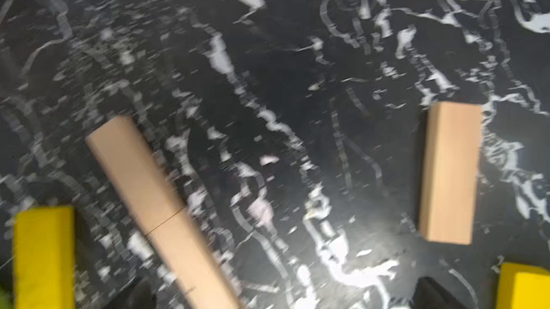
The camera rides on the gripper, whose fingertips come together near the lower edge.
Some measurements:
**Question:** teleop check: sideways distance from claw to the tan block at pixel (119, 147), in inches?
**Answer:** About 4.5 inches to the left, I think.

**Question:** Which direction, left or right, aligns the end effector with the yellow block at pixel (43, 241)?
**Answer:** Confirmed: left.

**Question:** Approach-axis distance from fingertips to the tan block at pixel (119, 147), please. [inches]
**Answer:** 4.1 inches or so.

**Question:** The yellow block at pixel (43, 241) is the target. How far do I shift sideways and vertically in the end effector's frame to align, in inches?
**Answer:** It's 6.6 inches to the left and 2.2 inches down in the gripper's frame.

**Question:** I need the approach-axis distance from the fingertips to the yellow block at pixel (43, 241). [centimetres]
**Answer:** The yellow block at pixel (43, 241): 7.7 centimetres.

